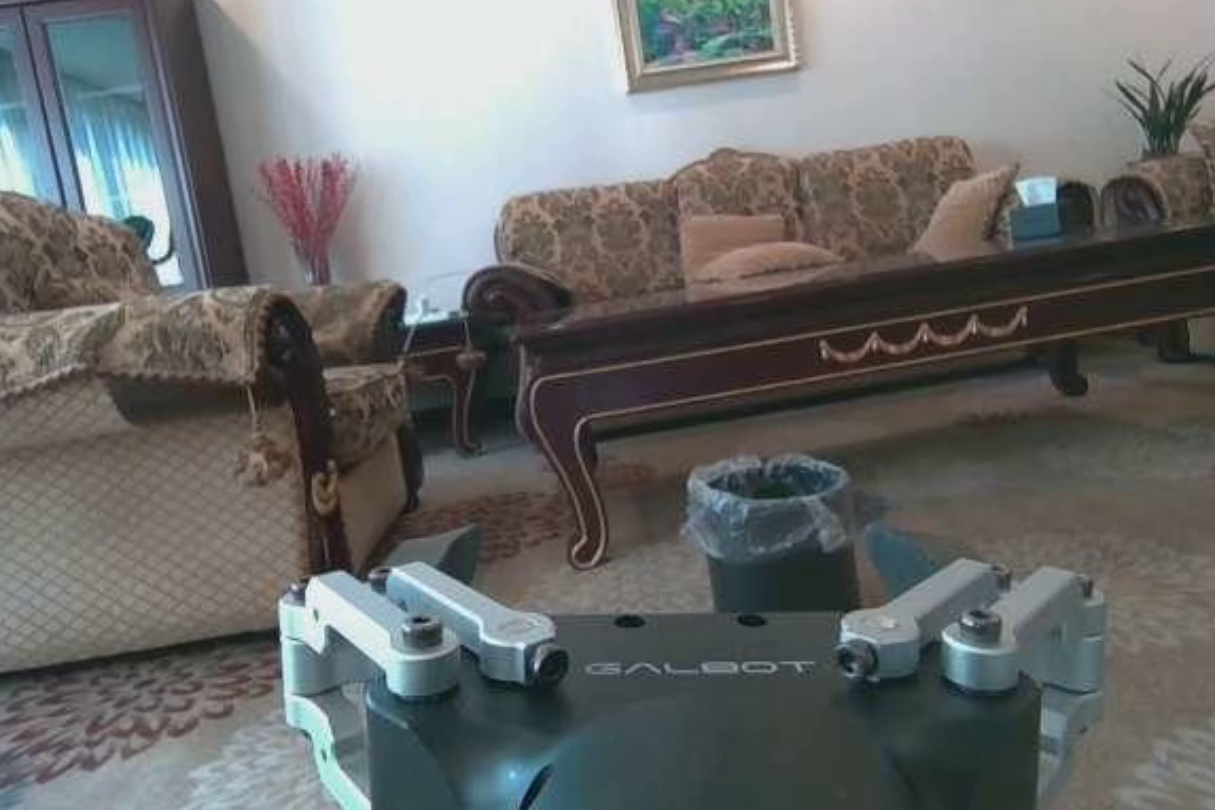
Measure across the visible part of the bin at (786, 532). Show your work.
True size ≈ 23.4 cm
Edge pixels: (685, 531), (850, 534)
Size in the image = √((850 − 685)² + (534 − 531)²) = 165 px
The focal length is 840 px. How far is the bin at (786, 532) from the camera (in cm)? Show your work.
Depth = focal length × true size ÷ size in the image = 840 × 23.4 ÷ 165 = 119.1 cm
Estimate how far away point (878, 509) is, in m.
1.79
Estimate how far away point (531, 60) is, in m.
3.68
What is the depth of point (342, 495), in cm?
172.0
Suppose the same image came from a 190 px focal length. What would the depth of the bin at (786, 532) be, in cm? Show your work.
Depth = focal length × true size ÷ size in the image = 190 × 23.4 ÷ 165 = 26.9 cm
